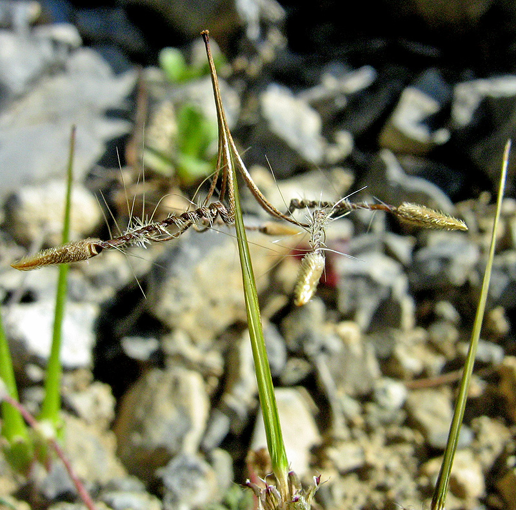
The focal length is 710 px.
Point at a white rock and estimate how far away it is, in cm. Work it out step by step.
Position in the image: (40, 332)
Endpoints: (5, 326), (94, 337)
Apparent size = sqrt((94 - 5)**2 + (337 - 326)**2) = 90 px
Actual size ~ 1.4 cm
Depth = focal length * actual size / apparent size = 710 * 1.4 / 90 = 11.0 cm
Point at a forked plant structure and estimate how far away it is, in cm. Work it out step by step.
Position in the image: (228, 215)
Endpoints: (15, 263), (460, 221)
Apparent size = sqrt((460 - 15)**2 + (263 - 221)**2) = 447 px
Actual size ~ 3.9 cm
Depth = focal length * actual size / apparent size = 710 * 3.9 / 447 = 6.2 cm
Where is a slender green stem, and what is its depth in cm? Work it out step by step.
Position in the image: (259, 353)
Endpoints: (233, 170), (282, 485)
Apparent size = sqrt((282 - 233)**2 + (485 - 170)**2) = 319 px
Actual size ~ 2.8 cm
Depth = focal length * actual size / apparent size = 710 * 2.8 / 319 = 6.2 cm
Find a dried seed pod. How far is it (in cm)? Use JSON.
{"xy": [60, 254], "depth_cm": 6.0}
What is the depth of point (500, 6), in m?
0.16
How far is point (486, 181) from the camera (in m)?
0.14
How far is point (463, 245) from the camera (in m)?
0.13
